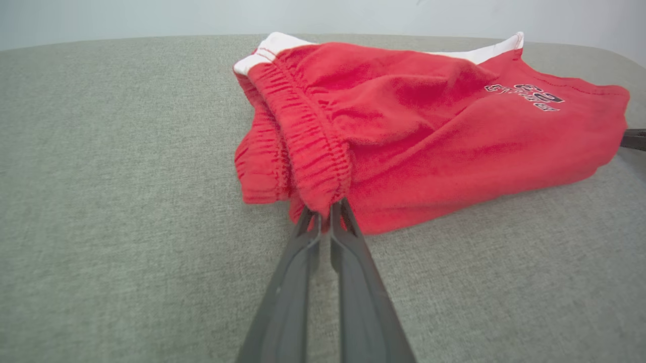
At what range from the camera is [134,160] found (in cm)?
13.5

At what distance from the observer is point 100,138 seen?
0.142 m

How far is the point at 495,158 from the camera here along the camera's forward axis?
141 millimetres

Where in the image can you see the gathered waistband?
(307, 146)

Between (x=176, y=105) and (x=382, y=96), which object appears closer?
(x=382, y=96)

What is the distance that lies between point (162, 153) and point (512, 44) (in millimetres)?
338

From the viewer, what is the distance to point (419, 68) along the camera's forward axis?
15.7cm

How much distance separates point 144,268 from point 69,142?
10.1 centimetres

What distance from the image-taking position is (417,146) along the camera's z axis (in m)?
0.121

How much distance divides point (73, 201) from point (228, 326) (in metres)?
0.102

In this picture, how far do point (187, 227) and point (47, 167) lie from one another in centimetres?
9.5

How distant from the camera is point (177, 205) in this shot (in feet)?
0.398

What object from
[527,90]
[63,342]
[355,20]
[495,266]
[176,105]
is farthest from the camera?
[355,20]

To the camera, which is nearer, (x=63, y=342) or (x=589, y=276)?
(x=63, y=342)

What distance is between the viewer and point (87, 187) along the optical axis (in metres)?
0.123

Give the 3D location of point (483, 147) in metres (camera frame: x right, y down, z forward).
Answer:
(0.092, -0.016, 0.138)

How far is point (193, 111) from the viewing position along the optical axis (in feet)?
0.529

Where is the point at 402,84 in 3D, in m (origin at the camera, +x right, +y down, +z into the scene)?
(0.042, -0.048, 0.128)
